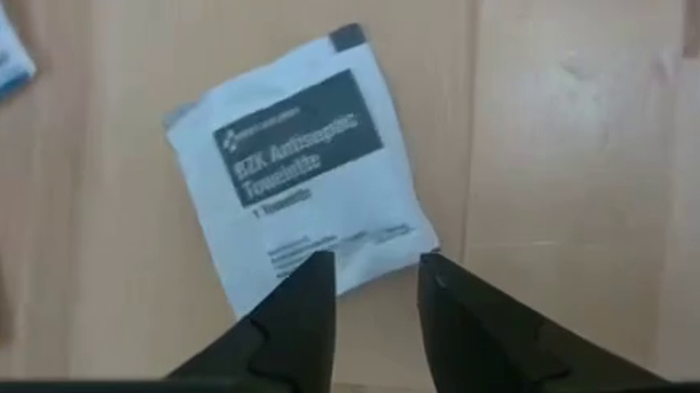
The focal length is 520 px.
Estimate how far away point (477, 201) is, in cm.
11.6
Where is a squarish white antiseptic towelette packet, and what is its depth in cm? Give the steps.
Pixel: (302, 180)
Edge pixels: (260, 66), (344, 290)
Apparent span = √((344 − 260)² + (290 − 66)²) = 239 px
Physical span ≈ 5.5 cm
Depth = focal length × physical span / apparent span = 520 × 5.5 / 239 = 12.0 cm
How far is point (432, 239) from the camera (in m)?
0.117
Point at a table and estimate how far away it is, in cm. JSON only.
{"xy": [585, 85], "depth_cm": 11.2}
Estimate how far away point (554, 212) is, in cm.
11.4
